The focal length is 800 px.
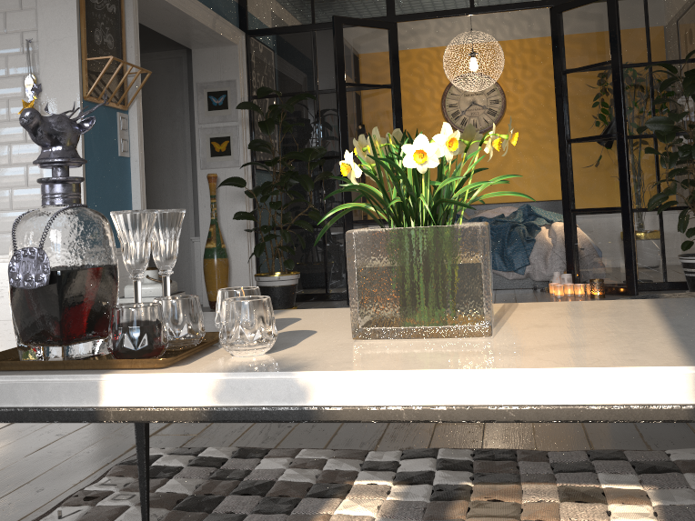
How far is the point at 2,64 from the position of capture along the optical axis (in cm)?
426

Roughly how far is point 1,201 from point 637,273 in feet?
15.3

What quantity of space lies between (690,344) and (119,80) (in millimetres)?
4128

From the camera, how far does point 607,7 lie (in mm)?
5936

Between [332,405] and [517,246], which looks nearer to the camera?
[332,405]

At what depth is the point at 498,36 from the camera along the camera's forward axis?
9.05 m

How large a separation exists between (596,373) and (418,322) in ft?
1.08

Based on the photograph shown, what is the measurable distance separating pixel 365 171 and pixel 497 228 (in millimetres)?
6030

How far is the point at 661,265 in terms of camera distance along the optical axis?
20.9ft

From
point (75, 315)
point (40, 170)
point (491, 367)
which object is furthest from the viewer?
point (40, 170)

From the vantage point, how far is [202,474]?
2.25m

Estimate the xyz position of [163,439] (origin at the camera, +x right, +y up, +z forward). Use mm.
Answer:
(-611, -590, 2732)

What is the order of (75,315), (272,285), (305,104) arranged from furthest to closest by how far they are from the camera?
(305,104), (272,285), (75,315)

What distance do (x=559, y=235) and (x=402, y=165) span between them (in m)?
5.90

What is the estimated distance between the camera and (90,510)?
6.59 feet

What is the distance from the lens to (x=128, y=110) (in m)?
4.76

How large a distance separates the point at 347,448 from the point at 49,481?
87 centimetres

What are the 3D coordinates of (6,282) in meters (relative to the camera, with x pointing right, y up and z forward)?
(-1.84, -0.12, 4.36)

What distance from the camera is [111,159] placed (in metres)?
4.54

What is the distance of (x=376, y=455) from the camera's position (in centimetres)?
236

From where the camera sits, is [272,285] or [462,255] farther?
[272,285]

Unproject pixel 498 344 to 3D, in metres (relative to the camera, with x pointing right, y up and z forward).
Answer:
(0.22, -0.12, 1.19)

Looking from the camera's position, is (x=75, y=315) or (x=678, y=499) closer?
(x=75, y=315)
